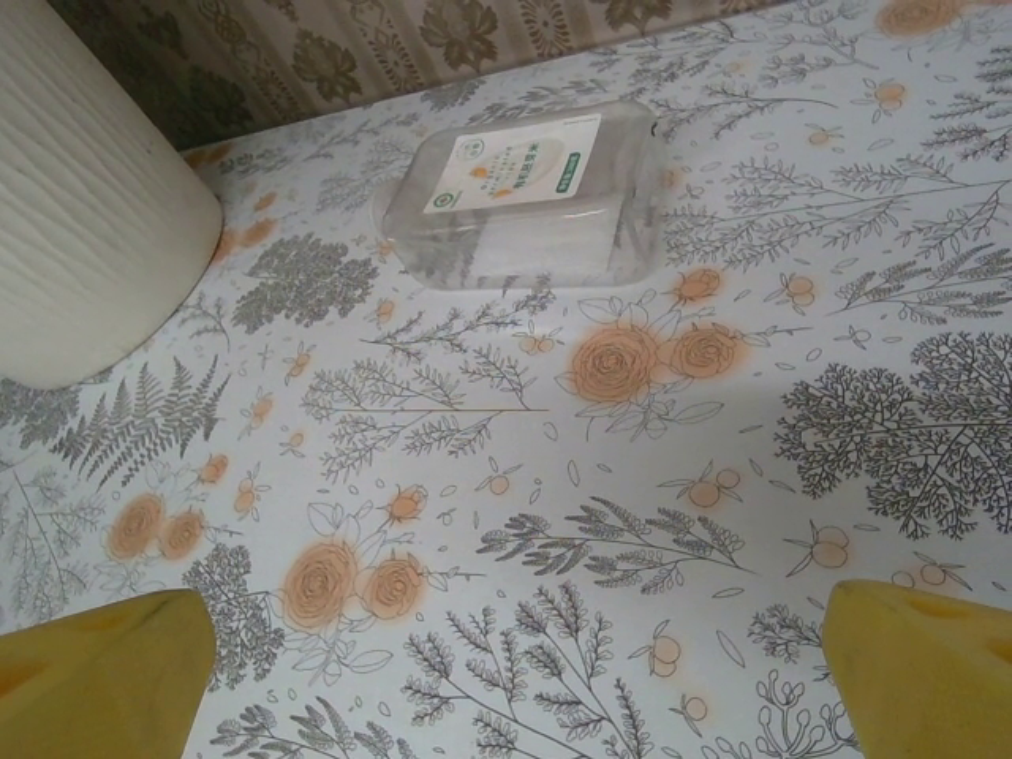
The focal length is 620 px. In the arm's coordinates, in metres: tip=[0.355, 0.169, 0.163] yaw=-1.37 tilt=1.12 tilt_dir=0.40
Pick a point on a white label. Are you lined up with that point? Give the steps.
White label: at (525, 165)
Going straight down, the gripper lands at: (686, 732)
Error right in the image: about -0.026 m
Error up in the image: about 0.248 m
Image right, in the arm's axes = (cos(yaw), sin(yaw)) = (cos(-1.37), sin(-1.37)) = (0.199, -0.980)
Image up, in the arm's axes = (-sin(yaw), cos(yaw)) = (0.980, 0.199)
Move = error right * image right + error up * image up = -0.026 * (0.199, -0.980) + 0.248 * (0.980, 0.199) = (0.238, 0.075) m
New position = tip + move = (0.355, 0.169) + (0.238, 0.075) = (0.593, 0.244) m
Length of the move = sqrt(0.238^2 + 0.075^2) = 0.250 m
Lined up (within 0.02 m)? 0.250 >= 0.02, so no
